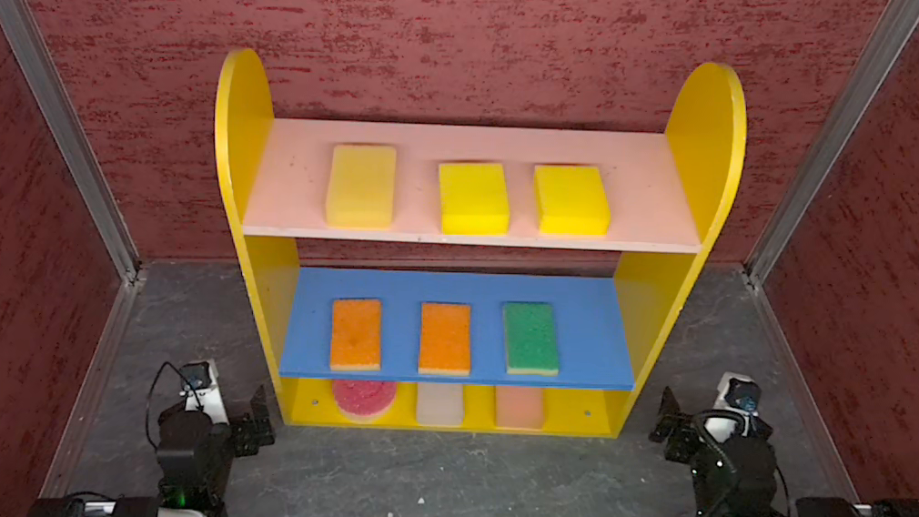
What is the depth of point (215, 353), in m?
1.109
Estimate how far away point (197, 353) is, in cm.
110.9
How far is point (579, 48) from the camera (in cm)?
94.3
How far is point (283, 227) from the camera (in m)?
0.701
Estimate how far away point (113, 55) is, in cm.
95.9
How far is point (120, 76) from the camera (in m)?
0.983
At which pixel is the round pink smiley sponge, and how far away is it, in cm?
(358, 397), 99.7 cm
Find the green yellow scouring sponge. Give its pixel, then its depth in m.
(531, 329), 0.938 m
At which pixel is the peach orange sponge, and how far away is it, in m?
(517, 408), 1.000 m
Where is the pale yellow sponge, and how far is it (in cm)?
(359, 196), 69.9 cm
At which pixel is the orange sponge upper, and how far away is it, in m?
(356, 325), 0.942 m
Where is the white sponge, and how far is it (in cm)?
(442, 406), 100.1 cm
